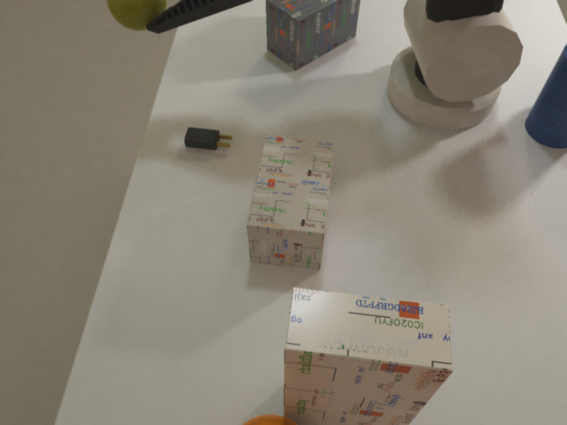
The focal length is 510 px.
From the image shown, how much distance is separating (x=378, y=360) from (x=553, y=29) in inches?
27.58

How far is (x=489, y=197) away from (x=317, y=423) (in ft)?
1.08

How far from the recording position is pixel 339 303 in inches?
12.36

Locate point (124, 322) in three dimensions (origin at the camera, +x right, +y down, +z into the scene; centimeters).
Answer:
(-15.6, 10.8, 50.2)

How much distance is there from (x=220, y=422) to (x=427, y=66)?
0.43m

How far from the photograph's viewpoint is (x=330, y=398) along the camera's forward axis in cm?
36.3

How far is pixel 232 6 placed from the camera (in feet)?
1.67

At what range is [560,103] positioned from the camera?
589mm

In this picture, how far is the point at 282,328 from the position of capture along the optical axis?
0.50 m

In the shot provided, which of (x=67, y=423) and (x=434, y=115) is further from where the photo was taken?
(x=434, y=115)

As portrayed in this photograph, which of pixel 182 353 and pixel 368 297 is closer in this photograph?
pixel 368 297

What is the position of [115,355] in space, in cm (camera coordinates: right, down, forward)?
(-15.8, 13.5, 48.3)

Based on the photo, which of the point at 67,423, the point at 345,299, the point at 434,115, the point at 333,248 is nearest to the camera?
the point at 345,299

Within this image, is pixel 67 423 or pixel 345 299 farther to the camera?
pixel 67 423

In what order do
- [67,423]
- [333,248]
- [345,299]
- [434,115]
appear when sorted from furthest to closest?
1. [434,115]
2. [333,248]
3. [67,423]
4. [345,299]

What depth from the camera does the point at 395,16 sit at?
0.80 meters

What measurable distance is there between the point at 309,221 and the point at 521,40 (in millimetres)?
502

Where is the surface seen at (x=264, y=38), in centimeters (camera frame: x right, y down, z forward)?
(-2.8, -25.8, 76.3)

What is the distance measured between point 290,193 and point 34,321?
4.182 ft

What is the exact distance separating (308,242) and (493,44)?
304mm

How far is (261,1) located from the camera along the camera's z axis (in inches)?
32.20

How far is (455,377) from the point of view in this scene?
472 millimetres

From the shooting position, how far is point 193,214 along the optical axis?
57.7 cm
